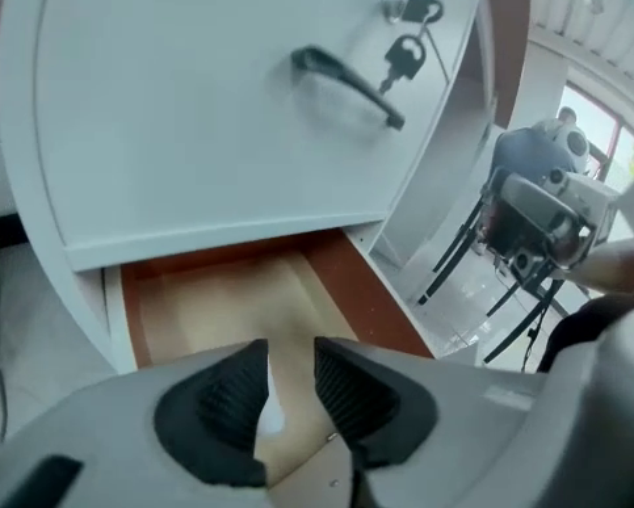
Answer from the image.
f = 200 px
Input: Distance from camera: which is greater, the spot at pixel <361, 196> or the spot at pixel <236, 190>?
[A] the spot at pixel <361, 196>
[B] the spot at pixel <236, 190>
Output: [A]
Input: How far off is the spot at pixel <188, 383> from whoever took this picture?
[A] 0.056 m
[B] 0.106 m
[C] 0.029 m
[D] 0.016 m
Output: [A]
Input: I want to know how far the spot at pixel <361, 196> is from the spot at pixel <445, 285>.
[A] 2.971 m
[B] 0.901 m
[C] 1.636 m
Output: [B]
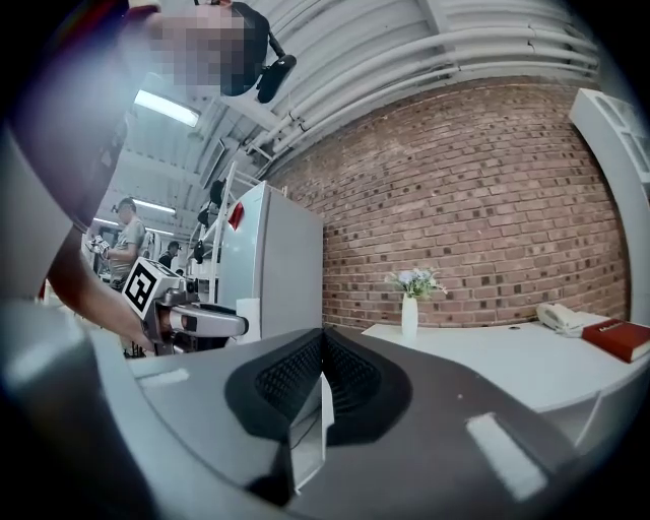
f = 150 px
Input: Distance from camera: which is greater, the spot at pixel <314, 143> or the spot at pixel <403, 310>?
[A] the spot at pixel <403, 310>
[B] the spot at pixel <314, 143>
Output: [B]
Input: How far off is the spot at pixel <339, 305> from whoever took this picture?
[A] 3.524 m
[B] 1.936 m
[C] 6.415 m
[D] 1.063 m
Output: [D]
Input: I want to know how far the spot at pixel <295, 132> is from the spot at pixel <429, 199>.
[A] 0.794 m
[B] 1.456 m
Output: [B]
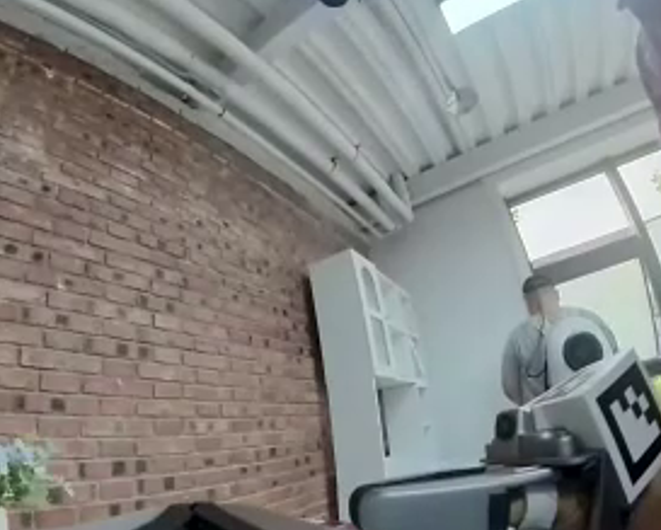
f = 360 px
Input: Distance from camera: which is greater, the spot at pixel <228, 204> or the spot at pixel <403, 473>?
[A] the spot at pixel <228, 204>
[B] the spot at pixel <403, 473>
Output: [B]
Input: How far off is the spot at pixel <250, 112> from whoever took this picture?
[A] 1.770 m
[B] 0.383 m
[C] 0.823 m
Output: [A]
Input: I want to know how far the spot at pixel <228, 204> is from the spot at pixel <342, 465>.
[A] 1.382 m
[B] 0.319 m
[C] 0.664 m
Output: [A]
